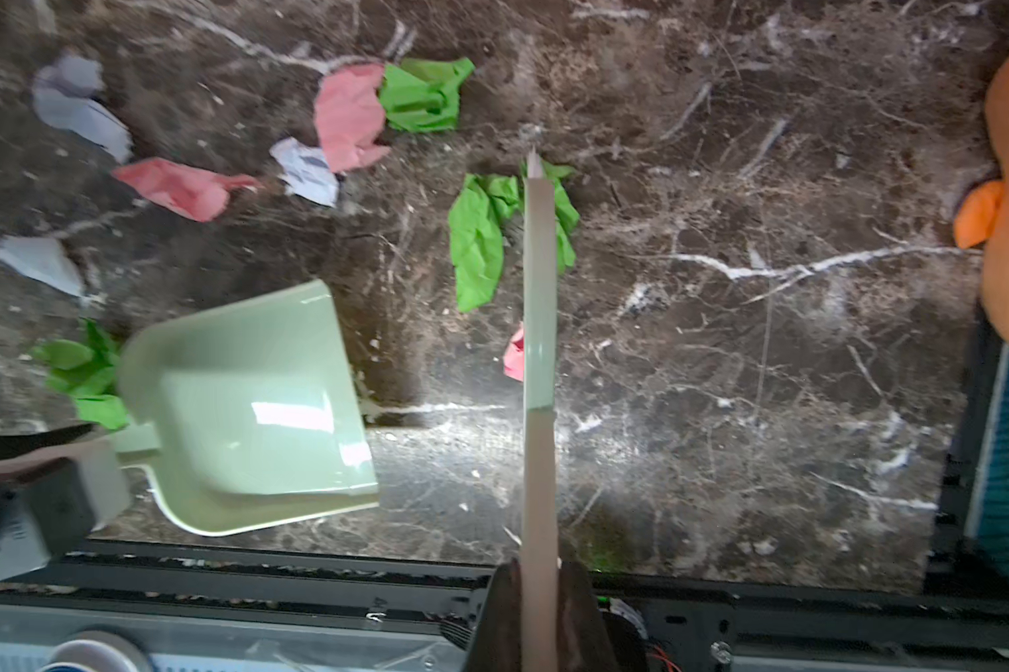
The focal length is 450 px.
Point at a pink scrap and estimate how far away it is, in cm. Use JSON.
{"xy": [347, 106], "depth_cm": 27.2}
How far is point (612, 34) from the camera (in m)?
0.281
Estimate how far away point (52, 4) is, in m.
0.293
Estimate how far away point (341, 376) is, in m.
0.304
